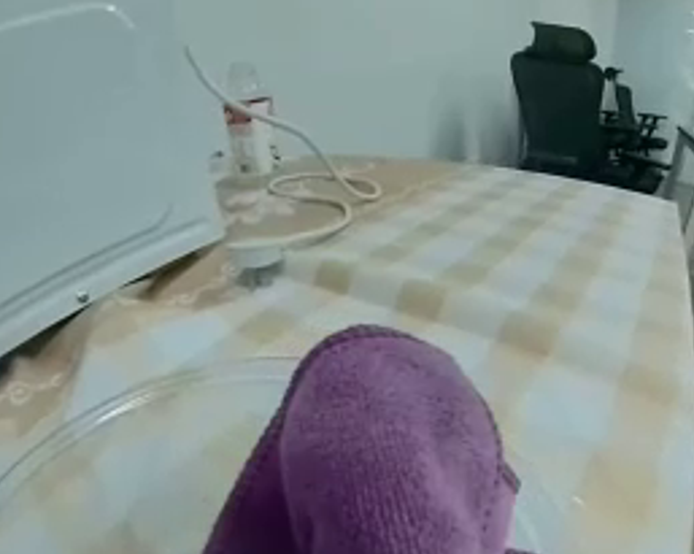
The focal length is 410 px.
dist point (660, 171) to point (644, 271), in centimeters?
roughly 218.7 cm

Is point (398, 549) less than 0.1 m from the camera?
Yes.

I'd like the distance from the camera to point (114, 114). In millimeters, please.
285 mm, roughly.

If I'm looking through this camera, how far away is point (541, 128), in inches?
Point (541, 128) sits about 69.9 in away.

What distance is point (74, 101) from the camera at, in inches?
Estimated at 10.3 in.

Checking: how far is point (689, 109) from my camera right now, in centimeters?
About 382.4 cm.

